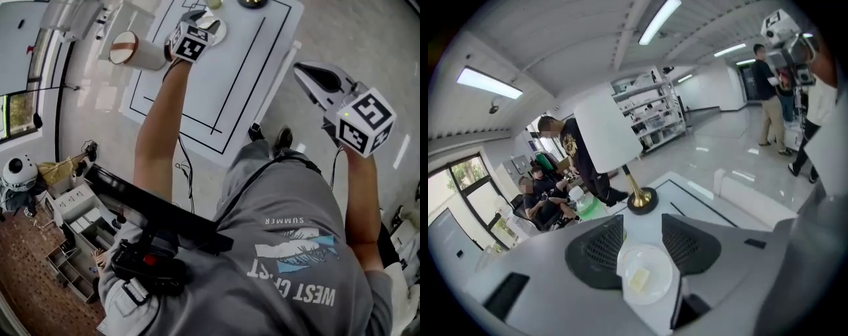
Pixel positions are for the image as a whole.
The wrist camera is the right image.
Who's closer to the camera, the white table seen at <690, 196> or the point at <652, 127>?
the white table seen at <690, 196>

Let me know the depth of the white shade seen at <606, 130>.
~209 mm

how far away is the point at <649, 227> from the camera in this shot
~306 mm

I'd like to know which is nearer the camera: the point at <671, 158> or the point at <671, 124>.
the point at <671, 158>

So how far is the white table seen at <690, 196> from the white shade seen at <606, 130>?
~359 mm

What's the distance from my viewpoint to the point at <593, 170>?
~1047 mm

